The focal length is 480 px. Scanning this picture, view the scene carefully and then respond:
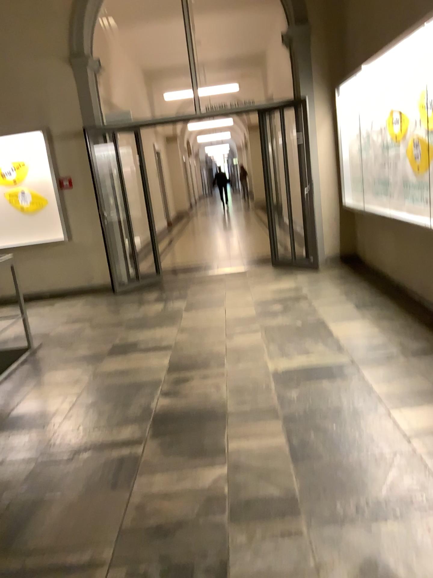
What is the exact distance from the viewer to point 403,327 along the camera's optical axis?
393cm

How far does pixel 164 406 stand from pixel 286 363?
3.14 feet

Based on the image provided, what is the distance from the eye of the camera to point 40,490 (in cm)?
235

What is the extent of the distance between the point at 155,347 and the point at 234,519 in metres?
2.30

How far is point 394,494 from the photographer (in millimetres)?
2012

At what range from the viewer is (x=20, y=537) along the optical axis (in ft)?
6.70

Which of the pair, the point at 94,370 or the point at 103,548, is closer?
the point at 103,548

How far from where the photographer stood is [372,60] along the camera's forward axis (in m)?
4.43

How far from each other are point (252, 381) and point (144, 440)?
0.89 meters

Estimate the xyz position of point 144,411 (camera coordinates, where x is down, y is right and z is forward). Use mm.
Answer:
(775, -458, 3031)

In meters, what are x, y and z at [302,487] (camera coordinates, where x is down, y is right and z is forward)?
(0.88, 0.37, 2.11)

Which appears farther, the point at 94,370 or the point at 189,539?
the point at 94,370

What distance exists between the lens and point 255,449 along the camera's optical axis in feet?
8.07

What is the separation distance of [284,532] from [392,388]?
138cm

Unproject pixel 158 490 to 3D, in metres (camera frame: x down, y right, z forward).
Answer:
(0.93, -0.27, 2.23)

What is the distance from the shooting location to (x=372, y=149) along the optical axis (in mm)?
4789

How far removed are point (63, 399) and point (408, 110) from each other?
3.52 metres

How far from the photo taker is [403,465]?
2.19m

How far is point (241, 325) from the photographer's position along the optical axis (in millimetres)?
4441

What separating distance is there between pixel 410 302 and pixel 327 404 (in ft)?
6.64
